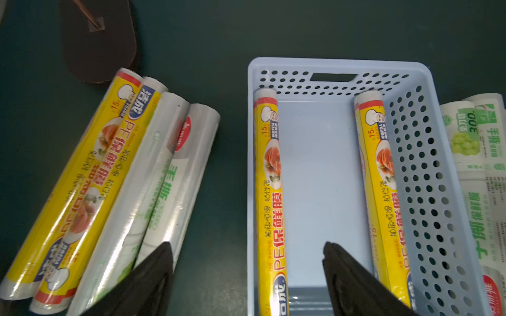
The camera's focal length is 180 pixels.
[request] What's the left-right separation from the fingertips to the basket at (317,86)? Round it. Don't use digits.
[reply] right four inches
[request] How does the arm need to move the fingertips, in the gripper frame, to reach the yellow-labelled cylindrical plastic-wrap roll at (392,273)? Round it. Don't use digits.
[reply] right seven inches / down six inches / forward three inches
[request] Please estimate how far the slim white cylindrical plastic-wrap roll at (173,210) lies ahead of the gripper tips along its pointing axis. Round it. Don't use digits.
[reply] four inches
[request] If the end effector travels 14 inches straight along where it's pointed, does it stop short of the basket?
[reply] nope
